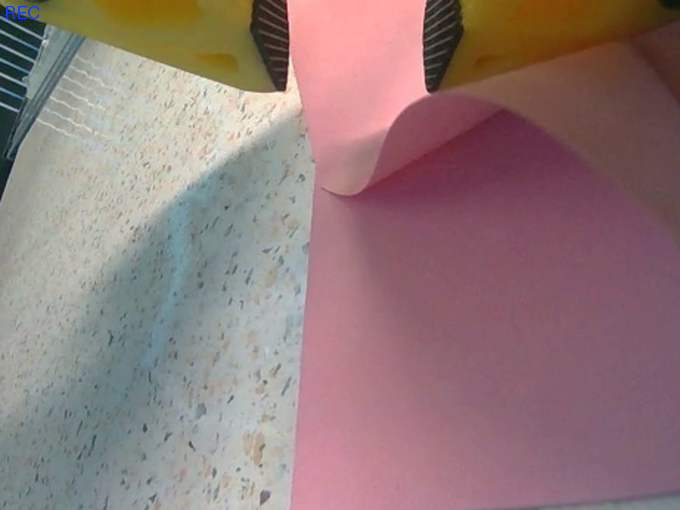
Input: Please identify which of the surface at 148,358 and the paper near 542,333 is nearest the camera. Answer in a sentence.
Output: Between the surface at 148,358 and the paper near 542,333, the one closer to the camera is the paper near 542,333.
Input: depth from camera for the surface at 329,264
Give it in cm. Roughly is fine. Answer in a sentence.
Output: The distance between the lens and the surface at 329,264 is 10 centimeters.
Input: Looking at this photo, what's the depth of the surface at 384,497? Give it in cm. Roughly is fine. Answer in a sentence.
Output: The depth at the surface at 384,497 is 7 centimeters.
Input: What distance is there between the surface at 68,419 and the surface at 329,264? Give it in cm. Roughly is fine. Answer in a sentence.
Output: Between the surface at 68,419 and the surface at 329,264, the distance is 13 centimeters.
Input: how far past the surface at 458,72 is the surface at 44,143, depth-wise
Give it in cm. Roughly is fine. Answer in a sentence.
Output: Along the optical axis, the surface at 44,143 lies beyond the surface at 458,72 by 36 centimeters.
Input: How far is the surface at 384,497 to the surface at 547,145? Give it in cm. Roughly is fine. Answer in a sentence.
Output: The distance separating the surface at 384,497 and the surface at 547,145 is roughly 5 centimeters.
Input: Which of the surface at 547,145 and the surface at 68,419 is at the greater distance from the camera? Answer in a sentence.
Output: Between the surface at 547,145 and the surface at 68,419, the object deeper in the scene is the surface at 68,419.
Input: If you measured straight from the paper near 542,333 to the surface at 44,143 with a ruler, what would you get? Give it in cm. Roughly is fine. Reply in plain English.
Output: Straight-line distance, the paper near 542,333 to the surface at 44,143: 46 centimeters.
